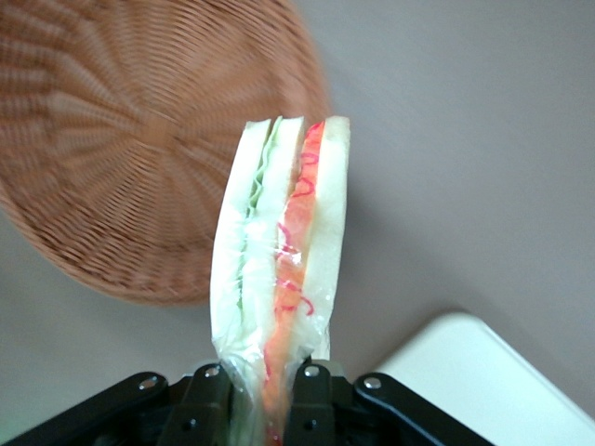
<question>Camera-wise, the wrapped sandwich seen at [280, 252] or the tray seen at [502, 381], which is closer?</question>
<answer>The wrapped sandwich</answer>
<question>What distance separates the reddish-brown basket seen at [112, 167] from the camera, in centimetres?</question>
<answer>~32.9 cm</answer>
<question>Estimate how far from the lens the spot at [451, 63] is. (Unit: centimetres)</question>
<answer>~28.8 cm</answer>
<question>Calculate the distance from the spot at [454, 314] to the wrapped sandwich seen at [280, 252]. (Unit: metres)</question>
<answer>~0.272 m</answer>
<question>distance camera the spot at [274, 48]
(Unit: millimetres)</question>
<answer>~269 mm</answer>
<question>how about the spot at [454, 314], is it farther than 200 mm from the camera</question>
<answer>Yes</answer>
